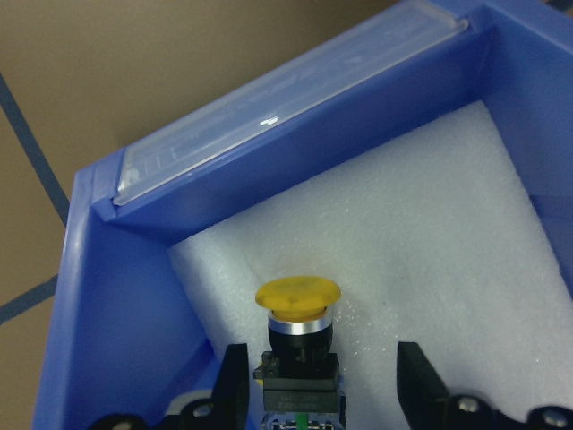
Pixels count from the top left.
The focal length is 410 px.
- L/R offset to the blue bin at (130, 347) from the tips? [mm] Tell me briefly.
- About 77 mm to the left, I think.
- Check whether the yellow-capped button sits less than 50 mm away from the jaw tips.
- yes
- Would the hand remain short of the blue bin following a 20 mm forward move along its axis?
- no
